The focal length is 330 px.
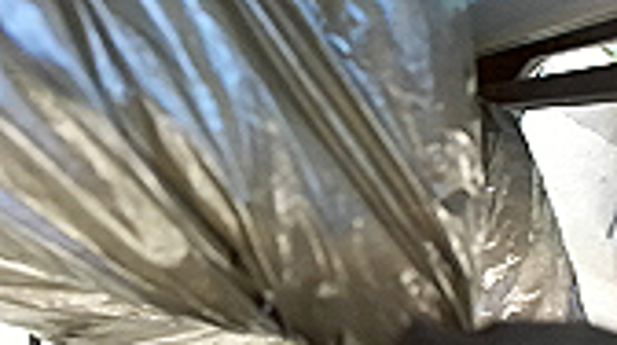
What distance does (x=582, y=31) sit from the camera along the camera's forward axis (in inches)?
6.09
